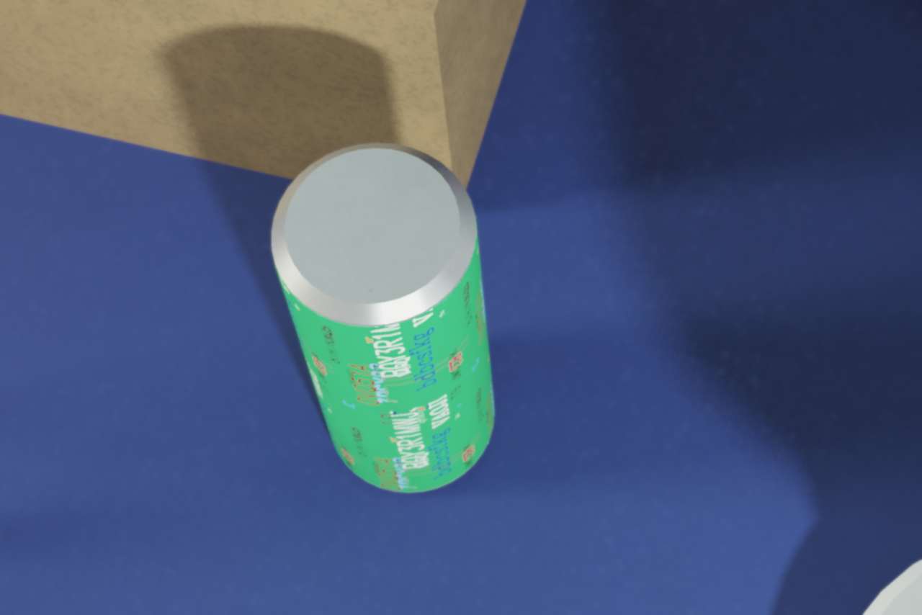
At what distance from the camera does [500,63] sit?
63.4 centimetres

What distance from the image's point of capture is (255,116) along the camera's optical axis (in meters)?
0.59

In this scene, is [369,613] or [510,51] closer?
[369,613]

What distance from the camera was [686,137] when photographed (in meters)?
0.63

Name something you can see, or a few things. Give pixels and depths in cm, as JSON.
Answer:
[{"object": "can", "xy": [390, 312], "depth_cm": 45.8}]

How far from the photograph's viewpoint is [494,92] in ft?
2.08

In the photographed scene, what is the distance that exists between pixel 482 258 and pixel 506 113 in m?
0.06

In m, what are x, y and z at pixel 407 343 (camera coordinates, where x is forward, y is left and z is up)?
(0.472, 0.014, -0.009)

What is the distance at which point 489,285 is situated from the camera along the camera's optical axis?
23.89 inches

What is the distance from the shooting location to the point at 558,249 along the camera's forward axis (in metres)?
0.61

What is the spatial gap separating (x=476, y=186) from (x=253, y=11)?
0.12 m

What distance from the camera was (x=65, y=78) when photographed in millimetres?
608

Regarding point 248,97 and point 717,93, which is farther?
point 717,93

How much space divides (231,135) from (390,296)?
0.17 meters

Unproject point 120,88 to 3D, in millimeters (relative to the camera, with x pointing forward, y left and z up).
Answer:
(603, 112, 72)

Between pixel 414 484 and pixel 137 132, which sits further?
pixel 137 132

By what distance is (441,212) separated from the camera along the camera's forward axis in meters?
0.47

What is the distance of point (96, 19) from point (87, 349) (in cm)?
11.1
